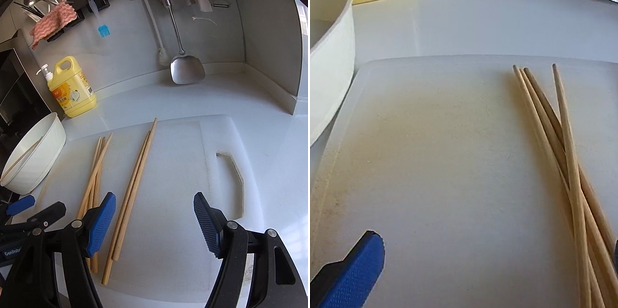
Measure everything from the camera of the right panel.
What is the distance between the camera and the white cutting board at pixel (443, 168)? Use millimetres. 186
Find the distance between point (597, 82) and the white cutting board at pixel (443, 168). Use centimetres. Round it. 15
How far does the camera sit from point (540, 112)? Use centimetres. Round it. 21
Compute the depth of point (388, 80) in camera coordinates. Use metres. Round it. 0.24
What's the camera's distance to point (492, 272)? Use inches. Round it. 6
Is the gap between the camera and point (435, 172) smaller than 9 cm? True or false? False
